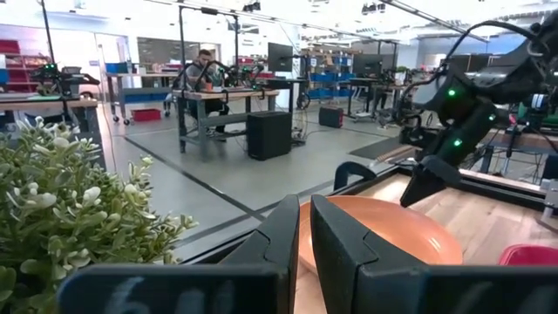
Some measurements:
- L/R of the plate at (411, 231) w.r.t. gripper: right
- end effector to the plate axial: 306mm
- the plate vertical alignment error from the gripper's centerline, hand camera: 219mm down
